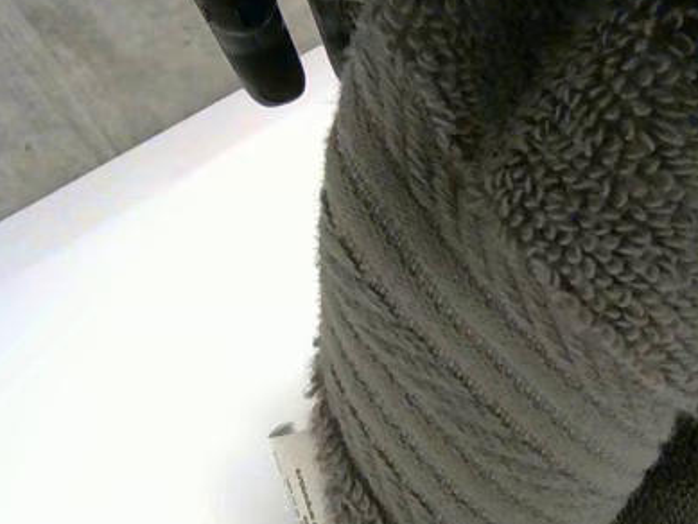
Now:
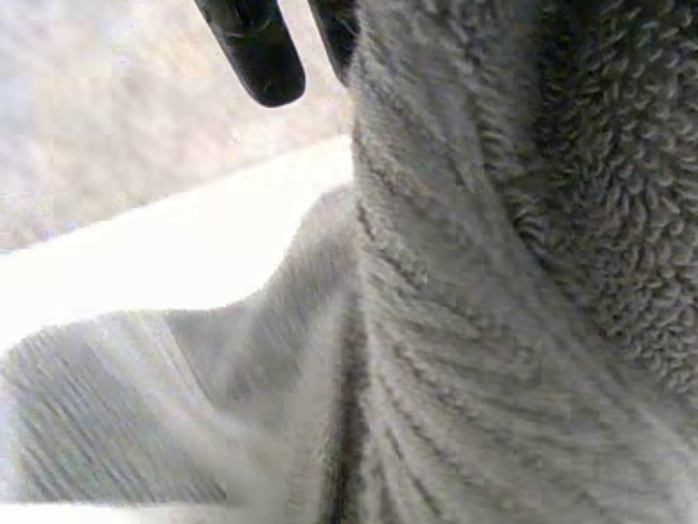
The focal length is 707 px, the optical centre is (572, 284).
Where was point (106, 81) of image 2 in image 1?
out of view
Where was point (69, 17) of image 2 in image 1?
out of view
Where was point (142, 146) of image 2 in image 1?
out of view
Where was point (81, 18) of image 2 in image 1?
out of view
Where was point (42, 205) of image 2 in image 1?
out of view
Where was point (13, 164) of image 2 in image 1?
out of view
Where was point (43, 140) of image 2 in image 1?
out of view
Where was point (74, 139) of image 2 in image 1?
out of view
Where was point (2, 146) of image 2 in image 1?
out of view
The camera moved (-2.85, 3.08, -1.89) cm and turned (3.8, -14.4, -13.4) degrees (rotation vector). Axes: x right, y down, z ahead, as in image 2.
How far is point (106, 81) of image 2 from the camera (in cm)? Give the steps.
Same point in image 1: out of view, so can't triangulate
Depth by eye ≈ 57.6 cm
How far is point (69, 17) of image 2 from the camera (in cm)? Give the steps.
Same point in image 1: out of view, so can't triangulate
Depth by eye ≈ 55.1 cm
